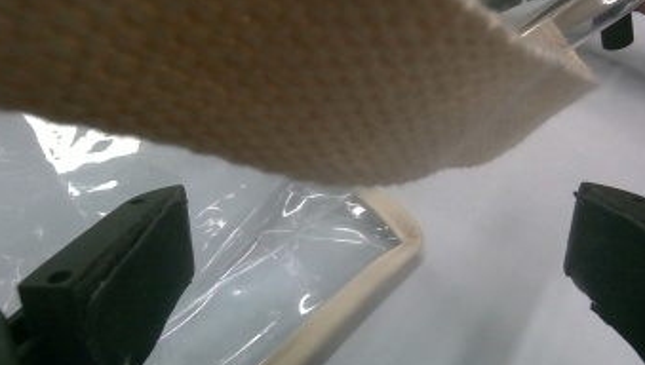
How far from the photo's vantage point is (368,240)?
179 millimetres

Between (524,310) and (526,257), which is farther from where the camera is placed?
(526,257)

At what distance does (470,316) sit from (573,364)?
0.137 feet

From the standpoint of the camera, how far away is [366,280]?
0.523ft

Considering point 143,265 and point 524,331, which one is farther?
point 524,331

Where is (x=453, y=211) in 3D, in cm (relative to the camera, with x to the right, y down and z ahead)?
(6.6, 1.5, 20.5)

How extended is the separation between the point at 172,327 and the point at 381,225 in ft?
0.304

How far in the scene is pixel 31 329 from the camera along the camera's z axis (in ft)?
0.189

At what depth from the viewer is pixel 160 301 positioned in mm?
81

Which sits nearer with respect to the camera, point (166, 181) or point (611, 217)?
point (611, 217)

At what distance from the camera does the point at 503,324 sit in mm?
165

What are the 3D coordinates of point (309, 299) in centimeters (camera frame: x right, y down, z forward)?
(-0.5, 4.5, 15.9)

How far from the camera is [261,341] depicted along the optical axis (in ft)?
0.480

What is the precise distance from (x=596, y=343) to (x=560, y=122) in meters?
0.163

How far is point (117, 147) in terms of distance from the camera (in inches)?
8.04

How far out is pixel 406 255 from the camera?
0.170m

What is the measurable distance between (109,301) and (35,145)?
17.4cm
